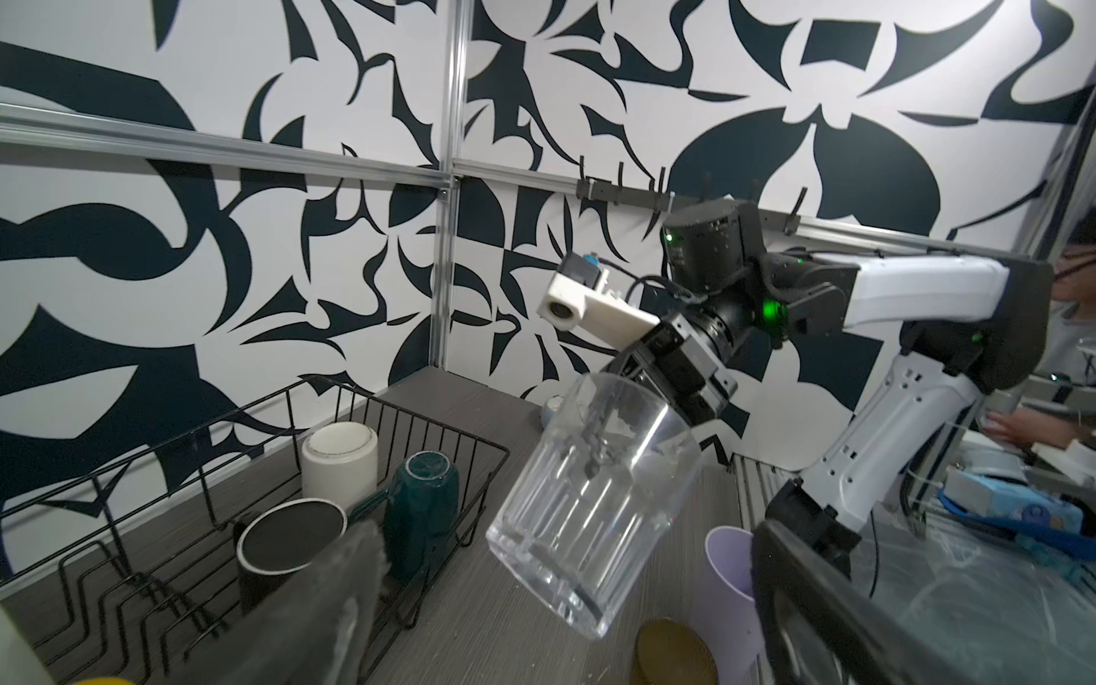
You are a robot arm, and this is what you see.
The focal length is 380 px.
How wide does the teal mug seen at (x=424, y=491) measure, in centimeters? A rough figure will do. About 7 centimeters.
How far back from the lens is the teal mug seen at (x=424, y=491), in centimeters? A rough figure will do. Looks like 40 centimeters.
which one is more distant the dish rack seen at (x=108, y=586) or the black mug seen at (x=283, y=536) Farther: the dish rack
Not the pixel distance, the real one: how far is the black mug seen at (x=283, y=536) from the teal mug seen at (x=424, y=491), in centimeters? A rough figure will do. Just about 12 centimeters.
